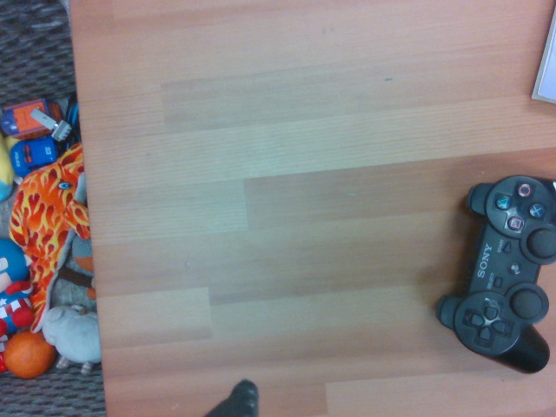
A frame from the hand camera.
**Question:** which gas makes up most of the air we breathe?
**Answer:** nitrogen makes up most of the air, at about 78 percent.

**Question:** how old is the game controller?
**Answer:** i can't tell how old the controller is from a photo.

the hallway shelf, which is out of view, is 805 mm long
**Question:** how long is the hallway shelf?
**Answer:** the hallway shelf is 805 mm long.

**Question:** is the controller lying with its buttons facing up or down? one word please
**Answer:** up

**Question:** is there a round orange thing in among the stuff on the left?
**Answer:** yes, there's a round orange thing near the bottom of the pile on the left.

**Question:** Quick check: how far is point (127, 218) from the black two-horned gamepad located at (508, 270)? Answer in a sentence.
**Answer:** A string stretched from point (127, 218) to the black two-horned gamepad located at (508, 270) would measure 29.8 cm.

